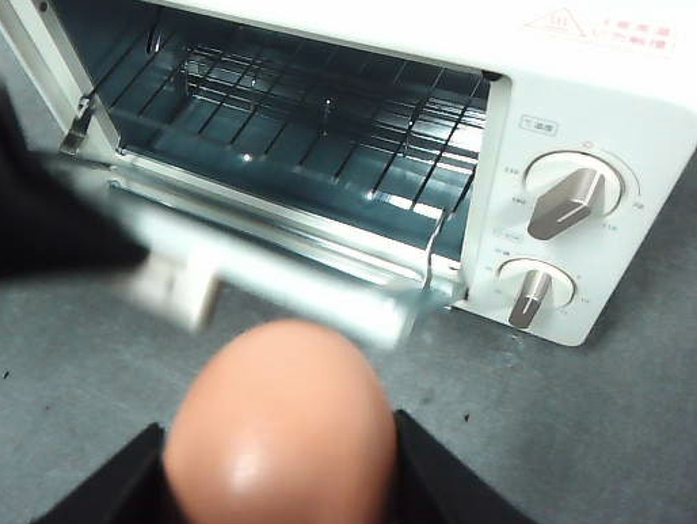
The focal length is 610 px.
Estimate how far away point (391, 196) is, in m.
0.425
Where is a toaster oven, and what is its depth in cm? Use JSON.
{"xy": [373, 145], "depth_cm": 44.7}
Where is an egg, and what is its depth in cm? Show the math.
Position in the image: (280, 454)
Edges: (164, 469), (393, 469)
Apparent span = 393 - 164 = 229 px
True span ≈ 3.9 cm
Distance = focal length × true span / apparent span = 610 × 3.9 / 229 = 10.4 cm
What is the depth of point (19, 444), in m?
0.392
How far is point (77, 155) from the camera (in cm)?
48.4
